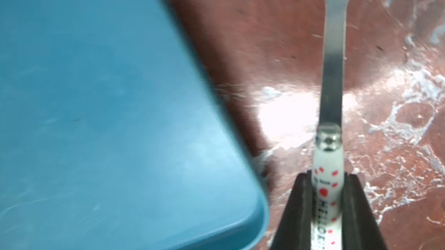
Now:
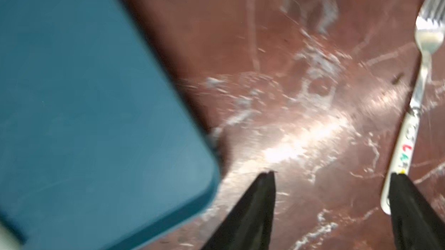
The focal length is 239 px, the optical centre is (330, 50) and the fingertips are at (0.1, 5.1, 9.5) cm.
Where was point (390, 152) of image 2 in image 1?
out of view
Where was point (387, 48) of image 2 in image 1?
out of view
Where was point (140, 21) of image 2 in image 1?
out of view
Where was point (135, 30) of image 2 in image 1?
[162, 9]
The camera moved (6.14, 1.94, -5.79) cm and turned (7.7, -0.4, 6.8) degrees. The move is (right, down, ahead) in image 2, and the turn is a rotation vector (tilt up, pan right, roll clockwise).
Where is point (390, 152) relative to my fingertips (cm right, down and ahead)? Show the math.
Same point in image 1: out of view, so can't triangulate
Depth by eye ≈ 20.0 cm
Right of the camera ≈ 5.1 cm
Down from the camera ≈ 8.0 cm
From the fingertips = (right, down, depth) - fingertips = (5.1, 8.0, 20.0) - (0.1, 5.1, 9.5) = (5.0, 2.9, 10.5) cm
Is that point where the fingertips would close? no
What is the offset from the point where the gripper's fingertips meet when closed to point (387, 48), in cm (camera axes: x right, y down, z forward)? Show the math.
Same point in image 1: out of view, so can't triangulate
Depth by eye ≈ 18.6 cm
Right of the camera = (x - centre x) × depth / focal length = (387 - 330) × 18.6 / 239 = 4.4 cm
Down from the camera = (y - centre y) × depth / focal length = (48 - 50) × 18.6 / 239 = -0.2 cm
From the fingertips = (right, down, depth) - fingertips = (4.4, -0.2, 18.6) - (0.1, 5.1, 9.5) = (4.3, -5.3, 9.1) cm
Is that point where the fingertips would close? no
